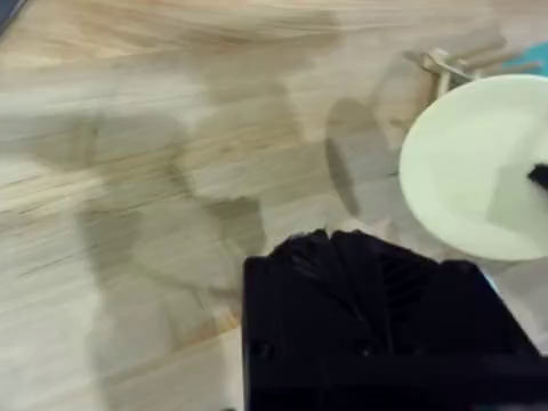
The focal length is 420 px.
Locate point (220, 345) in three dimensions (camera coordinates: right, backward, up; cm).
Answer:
(-4.4, -33.9, -11.5)

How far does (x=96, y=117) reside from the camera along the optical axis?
0.955 ft

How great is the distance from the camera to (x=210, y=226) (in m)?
0.332

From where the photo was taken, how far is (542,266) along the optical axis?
19.89 inches

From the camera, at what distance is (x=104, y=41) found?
29.1cm

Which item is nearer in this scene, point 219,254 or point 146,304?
point 146,304

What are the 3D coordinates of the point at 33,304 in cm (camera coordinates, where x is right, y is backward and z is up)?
(-16.9, -27.8, -7.0)

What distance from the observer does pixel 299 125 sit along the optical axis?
364 mm

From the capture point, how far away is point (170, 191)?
317 millimetres

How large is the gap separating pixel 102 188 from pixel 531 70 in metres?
0.385

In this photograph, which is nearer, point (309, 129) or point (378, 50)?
point (309, 129)

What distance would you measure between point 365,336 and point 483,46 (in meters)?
0.427

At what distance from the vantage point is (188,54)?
1.047 ft

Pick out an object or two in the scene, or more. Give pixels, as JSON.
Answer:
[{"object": "cream plate", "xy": [490, 166]}]

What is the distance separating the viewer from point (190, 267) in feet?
1.069

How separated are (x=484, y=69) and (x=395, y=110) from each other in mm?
106

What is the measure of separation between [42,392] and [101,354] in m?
0.046
